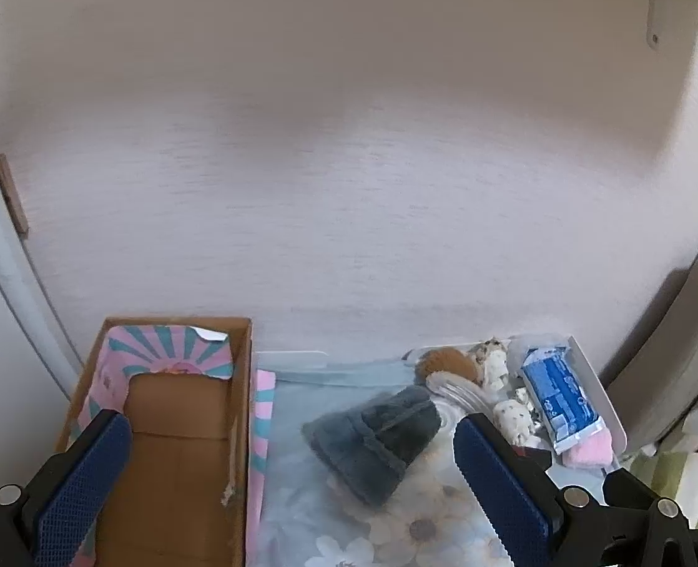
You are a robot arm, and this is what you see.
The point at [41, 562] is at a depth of 41mm.
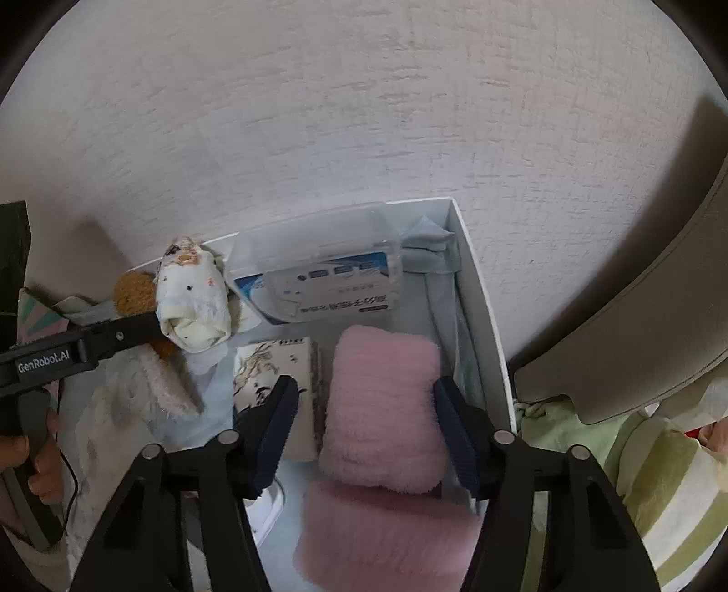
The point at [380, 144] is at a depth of 117mm.
